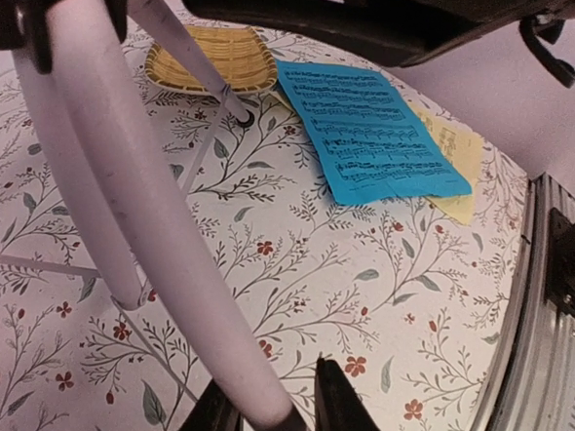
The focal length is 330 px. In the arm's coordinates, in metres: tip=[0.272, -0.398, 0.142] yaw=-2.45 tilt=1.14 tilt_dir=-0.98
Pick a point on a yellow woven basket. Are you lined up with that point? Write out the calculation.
Yellow woven basket: at (240, 56)
Going straight down, the gripper lands at: (236, 405)
Gap right in the picture ≈ -0.031 m
Gap up in the picture ≈ 0.425 m
Picture right, in the arm's axes = (cos(yaw), sin(yaw)) = (cos(-2.45), sin(-2.45)) = (-0.770, -0.638)
Picture up, in the arm's axes = (-sin(yaw), cos(yaw)) = (0.638, -0.770)
Move = gap right * picture right + gap up * picture up = -0.031 * (-0.770, -0.638) + 0.425 * (0.638, -0.770) = (0.295, -0.307) m
Target = tip + move = (0.272, -0.398) + (0.295, -0.307) = (0.567, -0.705) m
Distance to move = sqrt(0.295^2 + (-0.307)^2) = 0.426 m
Lined up (within 0.02 m)? 0.426 >= 0.02, so no
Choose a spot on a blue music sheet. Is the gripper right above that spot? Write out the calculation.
Blue music sheet: at (376, 150)
Going straight down, the gripper lands at: (236, 405)
Gap right in the picture ≈ 0.150 m
Gap up in the picture ≈ 0.278 m
Picture right, in the arm's axes = (cos(yaw), sin(yaw)) = (cos(-2.45), sin(-2.45)) = (-0.770, -0.638)
Picture up, in the arm's axes = (-sin(yaw), cos(yaw)) = (0.638, -0.770)
Move = gap right * picture right + gap up * picture up = 0.150 * (-0.770, -0.638) + 0.278 * (0.638, -0.770) = (0.062, -0.310) m
Target = tip + move = (0.272, -0.398) + (0.062, -0.310) = (0.334, -0.708) m
Distance to move = sqrt(0.062^2 + (-0.310)^2) = 0.316 m
Lined up (within 0.02 m)? 0.316 >= 0.02, so no
